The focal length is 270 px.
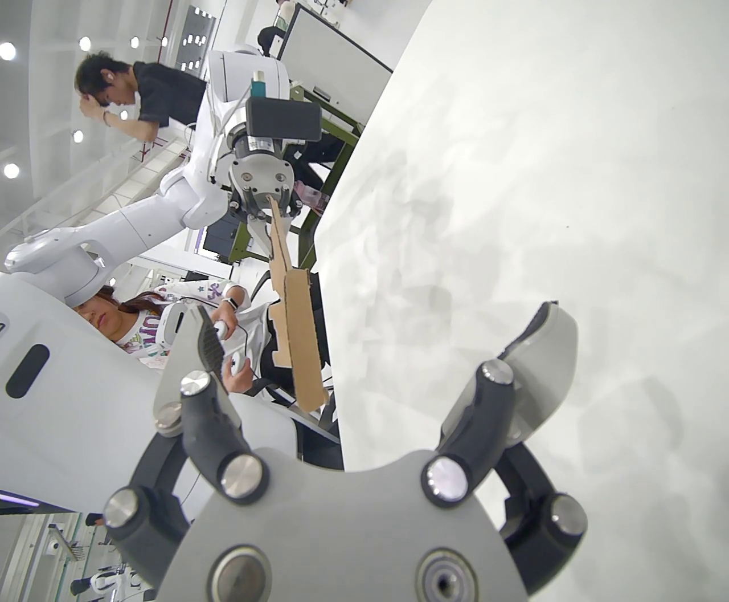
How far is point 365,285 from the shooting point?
463 millimetres

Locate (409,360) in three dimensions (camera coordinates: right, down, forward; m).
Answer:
(0.057, 0.091, 0.324)

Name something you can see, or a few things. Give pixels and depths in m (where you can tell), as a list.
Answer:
- carton (299,336)
- controller (233,359): 0.878 m

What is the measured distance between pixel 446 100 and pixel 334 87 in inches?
50.44

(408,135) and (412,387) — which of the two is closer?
(412,387)

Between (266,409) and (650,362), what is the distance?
1.913ft

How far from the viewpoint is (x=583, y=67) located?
0.216 metres

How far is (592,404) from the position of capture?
0.529 feet

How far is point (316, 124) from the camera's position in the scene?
0.249 meters

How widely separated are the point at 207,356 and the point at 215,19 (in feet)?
23.055

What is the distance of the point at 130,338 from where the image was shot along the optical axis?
2.621 ft

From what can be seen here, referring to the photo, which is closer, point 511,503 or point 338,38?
point 511,503

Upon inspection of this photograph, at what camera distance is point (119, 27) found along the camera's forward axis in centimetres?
375.5

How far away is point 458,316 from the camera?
0.277 m

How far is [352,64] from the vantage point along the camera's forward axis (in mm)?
1341

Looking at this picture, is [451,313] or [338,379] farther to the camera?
[338,379]

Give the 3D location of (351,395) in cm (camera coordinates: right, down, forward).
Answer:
(-1.6, 17.2, 42.0)

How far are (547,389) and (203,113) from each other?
47.3 cm
